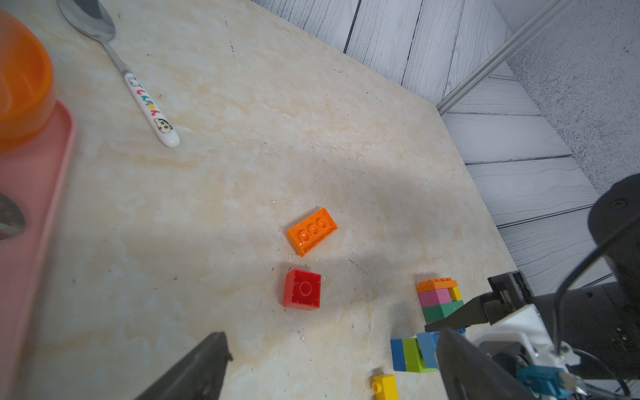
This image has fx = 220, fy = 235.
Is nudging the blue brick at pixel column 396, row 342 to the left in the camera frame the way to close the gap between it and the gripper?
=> yes
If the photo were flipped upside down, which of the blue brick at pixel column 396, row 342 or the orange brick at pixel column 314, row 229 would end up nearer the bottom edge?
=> the orange brick
